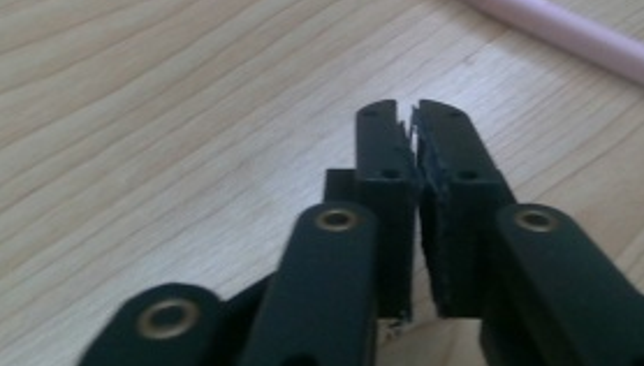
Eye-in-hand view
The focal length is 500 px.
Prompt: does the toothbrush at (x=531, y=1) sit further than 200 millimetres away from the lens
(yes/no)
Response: no

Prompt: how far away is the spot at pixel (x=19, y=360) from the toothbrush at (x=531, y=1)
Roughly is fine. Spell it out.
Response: one hundred sixty-two millimetres

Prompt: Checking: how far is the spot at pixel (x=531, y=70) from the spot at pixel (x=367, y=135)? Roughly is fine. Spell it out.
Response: seventy-seven millimetres

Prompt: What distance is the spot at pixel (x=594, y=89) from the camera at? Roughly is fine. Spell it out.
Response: one hundred forty-one millimetres

